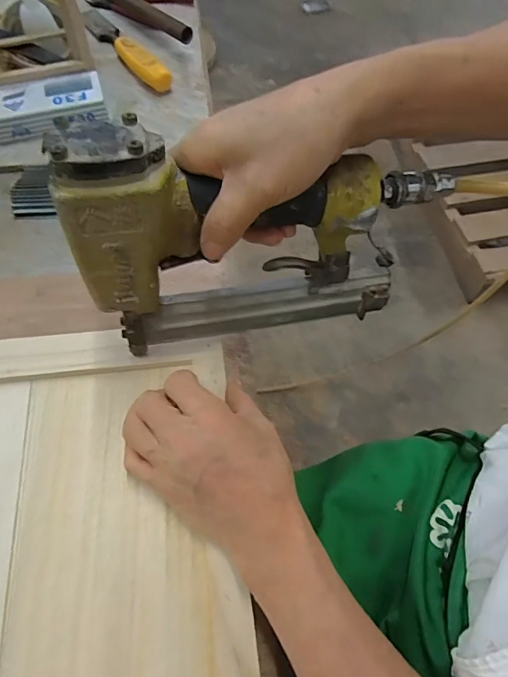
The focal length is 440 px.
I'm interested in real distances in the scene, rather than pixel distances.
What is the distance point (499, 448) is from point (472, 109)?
8.46 inches

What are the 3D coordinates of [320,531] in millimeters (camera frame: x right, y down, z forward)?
(50, 145, 334)

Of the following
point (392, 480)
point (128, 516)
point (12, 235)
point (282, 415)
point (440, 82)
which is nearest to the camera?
point (440, 82)

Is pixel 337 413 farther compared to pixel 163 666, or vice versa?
pixel 337 413

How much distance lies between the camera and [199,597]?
0.906ft

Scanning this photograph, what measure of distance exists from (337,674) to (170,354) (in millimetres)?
233

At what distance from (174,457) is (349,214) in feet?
0.606

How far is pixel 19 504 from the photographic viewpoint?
306mm

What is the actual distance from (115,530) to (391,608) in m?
0.203

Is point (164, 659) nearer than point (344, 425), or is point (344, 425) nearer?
point (164, 659)

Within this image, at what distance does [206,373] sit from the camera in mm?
350

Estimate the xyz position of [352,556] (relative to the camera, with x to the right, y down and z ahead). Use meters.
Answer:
(0.072, 0.162, 0.328)

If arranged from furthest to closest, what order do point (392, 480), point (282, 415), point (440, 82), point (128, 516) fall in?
point (282, 415) → point (392, 480) → point (128, 516) → point (440, 82)

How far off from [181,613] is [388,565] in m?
0.154

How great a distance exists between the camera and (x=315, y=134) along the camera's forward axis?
23.3 centimetres

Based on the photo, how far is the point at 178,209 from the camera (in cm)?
25.5

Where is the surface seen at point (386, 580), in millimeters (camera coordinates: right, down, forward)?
(96, 176, 323)

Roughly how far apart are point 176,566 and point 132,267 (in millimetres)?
194

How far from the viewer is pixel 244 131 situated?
23.3 cm

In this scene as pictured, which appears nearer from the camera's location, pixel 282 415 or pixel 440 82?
pixel 440 82

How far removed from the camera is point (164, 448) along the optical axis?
10.99 inches

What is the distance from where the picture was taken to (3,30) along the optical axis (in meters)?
0.537

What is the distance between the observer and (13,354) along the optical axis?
0.349 meters
